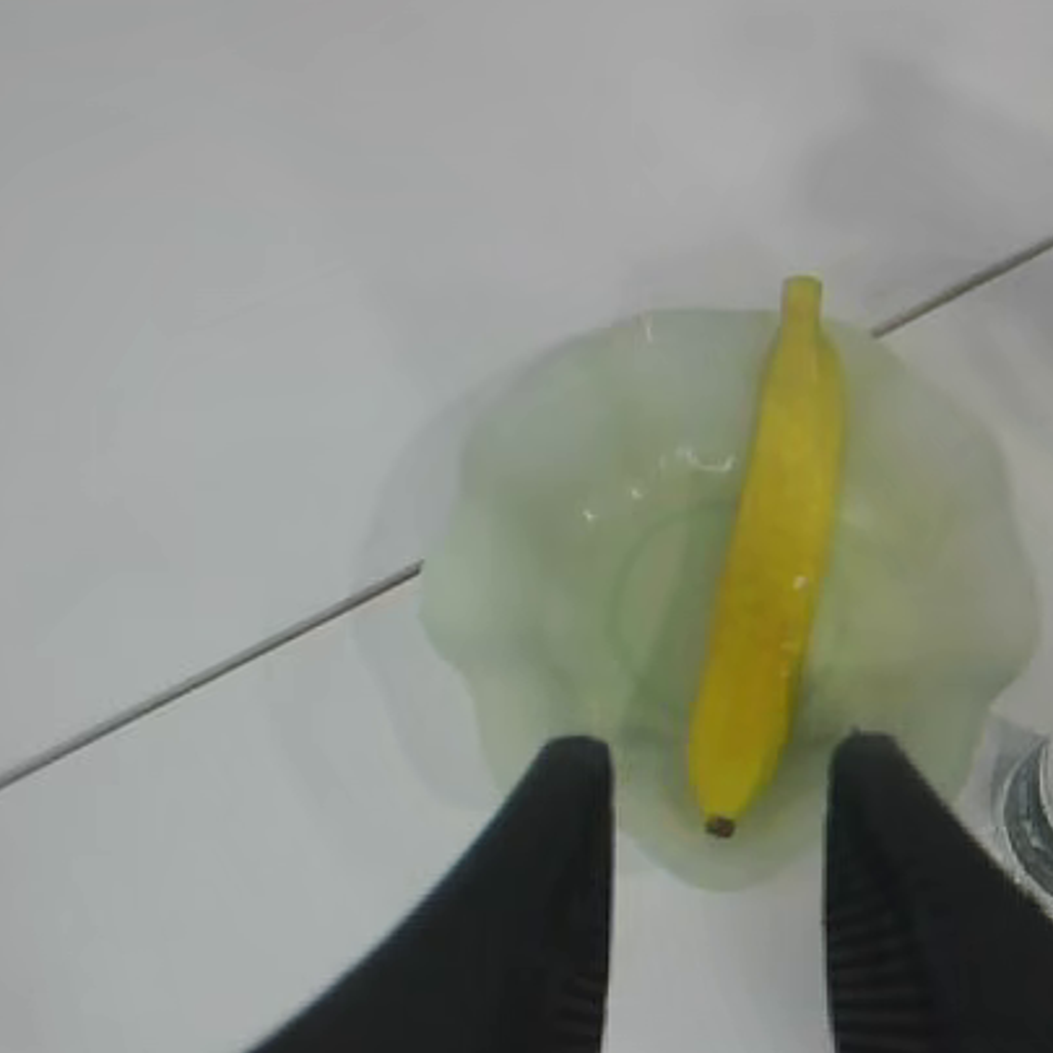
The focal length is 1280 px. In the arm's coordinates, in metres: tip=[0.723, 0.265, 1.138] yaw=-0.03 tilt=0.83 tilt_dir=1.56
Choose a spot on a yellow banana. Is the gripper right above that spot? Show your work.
Yellow banana: at (789, 495)
Going straight down, the gripper lands at: (718, 1046)
Error right in the image ≈ 0.025 m
Error up in the image ≈ 0.188 m
Image right, in the arm's axes = (cos(yaw), sin(yaw)) = (cos(-0.03), sin(-0.03)) = (1.000, -0.030)
Image up, in the arm's axes = (-sin(yaw), cos(yaw)) = (0.030, 1.000)
Move = error right × image right + error up × image up = 0.025 × (1.000, -0.030) + 0.188 × (0.030, 1.000) = (0.031, 0.187) m
Goal = tip + move = (0.723, 0.265) + (0.031, 0.187) = (0.754, 0.452) m
Length of the move = √(0.031² + 0.187²) = 0.190 m
Lined up (within 0.02 m)? 0.190 ≥ 0.02, so no
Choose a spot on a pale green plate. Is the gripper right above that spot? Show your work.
Pale green plate: at (570, 581)
Going straight down, the gripper lands at: (718, 1046)
Error right in the image ≈ -0.060 m
Error up in the image ≈ 0.166 m
Image right, in the arm's axes = (cos(yaw), sin(yaw)) = (cos(-0.03), sin(-0.03)) = (1.000, -0.030)
Image up, in the arm's axes = (-sin(yaw), cos(yaw)) = (0.030, 1.000)
Move = error right × image right + error up × image up = -0.060 × (1.000, -0.030) + 0.166 × (0.030, 1.000) = (-0.055, 0.168) m
Goal = tip + move = (0.723, 0.265) + (-0.055, 0.168) = (0.668, 0.433) m
Length of the move = √((-0.055)² + 0.168²) = 0.177 m
Lined up (within 0.02 m)? 0.177 ≥ 0.02, so no
